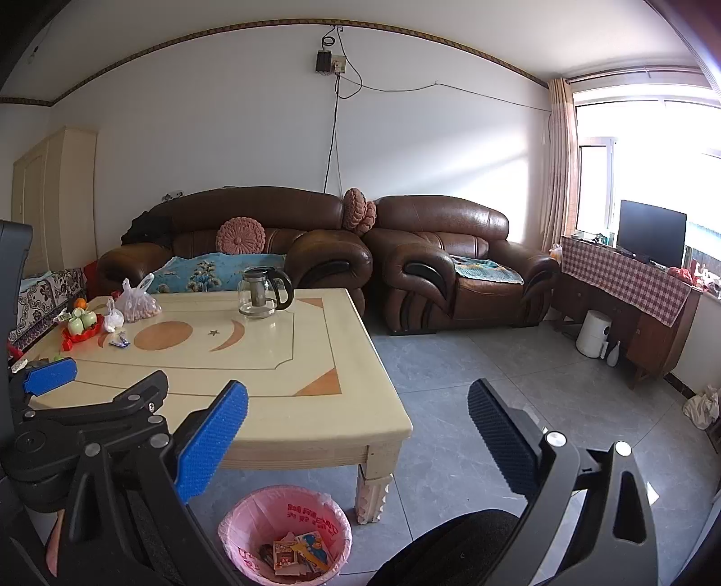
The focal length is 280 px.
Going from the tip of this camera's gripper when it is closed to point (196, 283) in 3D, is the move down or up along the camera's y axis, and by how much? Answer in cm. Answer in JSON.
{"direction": "up", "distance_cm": 15.8}

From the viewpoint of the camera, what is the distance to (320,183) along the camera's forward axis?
2.17m

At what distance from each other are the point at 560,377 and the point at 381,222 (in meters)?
1.75

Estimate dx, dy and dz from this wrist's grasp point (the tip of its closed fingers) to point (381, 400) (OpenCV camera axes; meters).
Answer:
(0.049, 0.160, 0.413)

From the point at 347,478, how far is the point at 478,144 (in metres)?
2.89

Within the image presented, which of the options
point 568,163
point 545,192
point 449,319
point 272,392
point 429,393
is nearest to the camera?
point 272,392

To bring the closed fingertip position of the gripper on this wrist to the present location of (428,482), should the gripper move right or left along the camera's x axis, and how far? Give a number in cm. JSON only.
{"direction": "right", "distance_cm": 24.7}

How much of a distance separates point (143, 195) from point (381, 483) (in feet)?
9.26

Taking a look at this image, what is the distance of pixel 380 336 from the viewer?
70.24 inches

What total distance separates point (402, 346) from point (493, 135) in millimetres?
2364

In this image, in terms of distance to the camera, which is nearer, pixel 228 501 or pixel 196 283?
pixel 228 501

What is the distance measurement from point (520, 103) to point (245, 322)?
344.0 centimetres

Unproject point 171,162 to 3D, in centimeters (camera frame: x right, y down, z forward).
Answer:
(-165.7, -126.5, 182.8)

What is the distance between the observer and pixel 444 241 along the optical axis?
2149 millimetres

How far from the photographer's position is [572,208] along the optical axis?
2192 mm

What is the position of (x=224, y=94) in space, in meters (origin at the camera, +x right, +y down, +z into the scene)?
(-1.170, -1.853, 1.710)

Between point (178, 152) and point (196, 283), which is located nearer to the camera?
point (196, 283)

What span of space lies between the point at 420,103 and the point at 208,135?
193.1 centimetres

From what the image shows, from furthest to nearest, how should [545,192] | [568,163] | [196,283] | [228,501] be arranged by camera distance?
1. [545,192]
2. [568,163]
3. [196,283]
4. [228,501]

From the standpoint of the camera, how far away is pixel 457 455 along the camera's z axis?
900 mm

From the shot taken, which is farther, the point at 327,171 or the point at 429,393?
the point at 327,171

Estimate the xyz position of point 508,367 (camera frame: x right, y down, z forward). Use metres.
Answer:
(0.920, 0.380, 1.469)

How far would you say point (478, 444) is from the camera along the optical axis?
37.04 inches

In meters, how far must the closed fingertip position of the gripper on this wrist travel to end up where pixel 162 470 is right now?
0.10

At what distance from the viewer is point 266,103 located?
1830mm

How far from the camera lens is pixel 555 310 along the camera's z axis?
2123 mm

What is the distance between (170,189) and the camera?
75.37 inches
